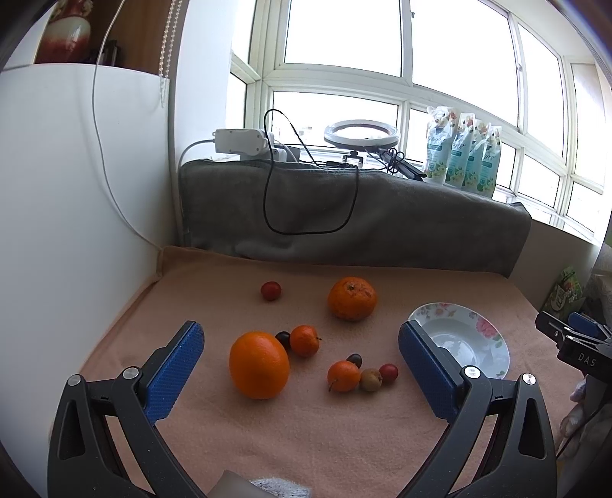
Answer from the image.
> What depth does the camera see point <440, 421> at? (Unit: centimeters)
Around 18.1 cm
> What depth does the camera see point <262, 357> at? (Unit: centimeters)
Around 21.2 cm
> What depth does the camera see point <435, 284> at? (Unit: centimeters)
Around 42.3 cm
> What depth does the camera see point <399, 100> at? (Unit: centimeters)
Around 91.2 cm
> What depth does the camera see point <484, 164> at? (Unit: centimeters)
Around 50.6 cm
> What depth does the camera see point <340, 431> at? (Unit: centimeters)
Around 18.7 cm
